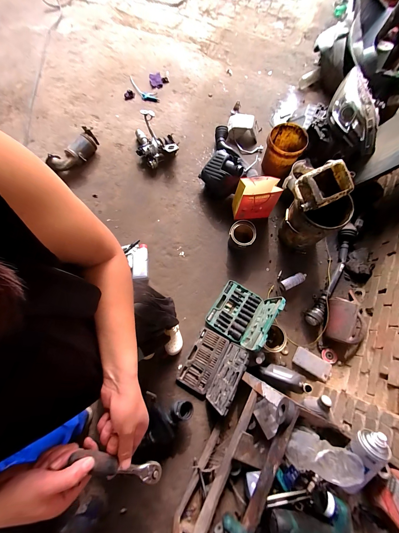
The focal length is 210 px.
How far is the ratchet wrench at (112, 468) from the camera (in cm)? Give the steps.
Edge pixels: (68, 457), (161, 475)
Actual size parallel to the image plane ≈ 14.0 cm
Apparent size = √((161 - 68)² + (475 - 457)²) = 95 px
Depth = focal length · actual size / apparent size = 210 · 14.0 / 95 = 30.9 cm
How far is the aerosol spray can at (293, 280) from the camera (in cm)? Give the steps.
Edge pixels: (281, 287), (306, 274)
Actual size parallel to the image plane ≈ 18.6 cm
Apparent size = √((306 - 281)² + (287 - 274)²) = 28 px
Depth = focal length · actual size / apparent size = 210 · 18.6 / 28 = 139.5 cm
